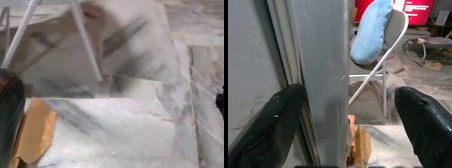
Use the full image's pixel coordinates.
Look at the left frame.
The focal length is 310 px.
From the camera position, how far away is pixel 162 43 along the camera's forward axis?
4.514 ft

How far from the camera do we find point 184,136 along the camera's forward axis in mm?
1045

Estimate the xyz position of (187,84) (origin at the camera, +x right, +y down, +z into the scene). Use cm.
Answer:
(28.8, -0.1, 120.6)

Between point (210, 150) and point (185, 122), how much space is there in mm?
121

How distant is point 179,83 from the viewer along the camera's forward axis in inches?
47.58

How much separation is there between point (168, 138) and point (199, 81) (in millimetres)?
307

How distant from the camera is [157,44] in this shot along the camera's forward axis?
1371 millimetres

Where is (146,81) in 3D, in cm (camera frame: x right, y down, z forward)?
(13.4, -1.3, 121.5)

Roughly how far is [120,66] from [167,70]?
188 millimetres

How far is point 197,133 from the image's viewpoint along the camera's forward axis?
105.4 centimetres

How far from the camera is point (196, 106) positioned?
1133 mm

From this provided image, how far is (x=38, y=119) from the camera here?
3.323 feet

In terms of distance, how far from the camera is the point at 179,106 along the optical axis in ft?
3.711

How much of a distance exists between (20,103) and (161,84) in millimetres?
1130
